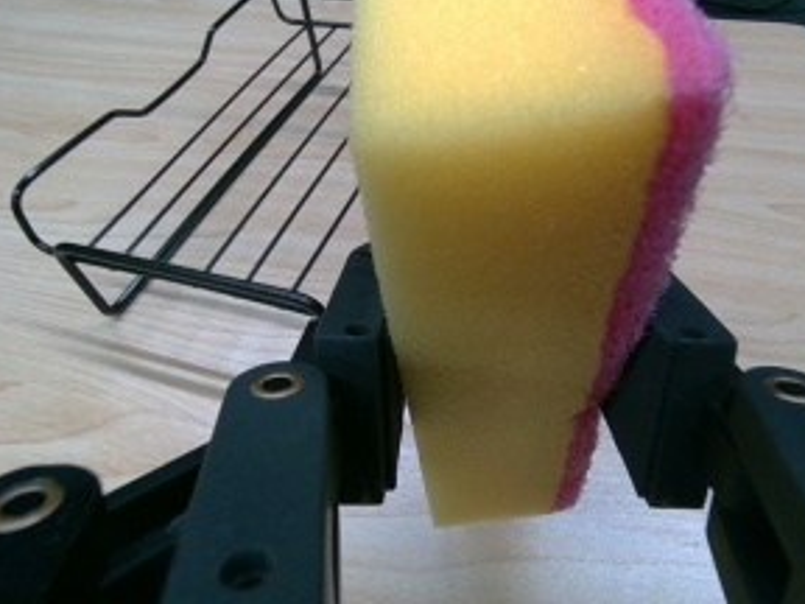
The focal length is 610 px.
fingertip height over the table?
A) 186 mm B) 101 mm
B)
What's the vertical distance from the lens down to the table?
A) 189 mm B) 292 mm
A)
